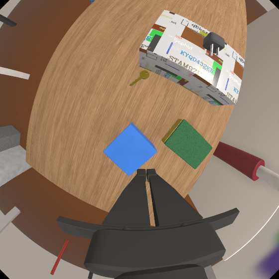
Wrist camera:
**How far is the plug at pixel 213,43 from where the picture was taken?**
4.8 inches

**Estimate how far the key at pixel 142,76 lies from the box at pixel 130,149 in the physical scene.**
6.4 inches

**Taking depth into account, what's the distance between the plug at pixel 213,43 and the sponge at pixel 186,143?**
8.0 inches

**Where along the depth axis is the sponge at pixel 186,143, counting from the camera?**
9.2 inches

